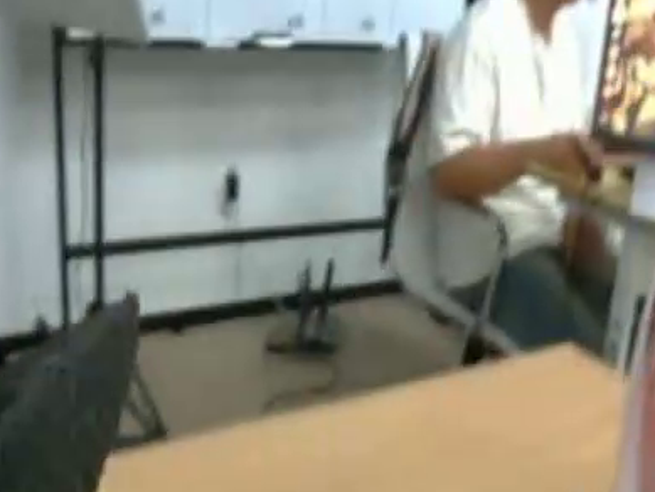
How far from the surface at (475,88) is the surface at (527,186) in feet?

Around 0.7 ft.

the depth at the surface at (561,243) in feet?

Around 6.7 ft.

Give an estimate of the distance between the surface at (223,41) and the surface at (300,337). Answer in feet.

Around 2.8 ft.

Less than 20 ft from the camera: is that where the surface at (300,337) is?

Yes.

Depth reading at the surface at (475,88) in feet?

Around 6.8 ft.

How far away from the viewer does the surface at (527,186) sit in feet?

Around 6.7 ft.

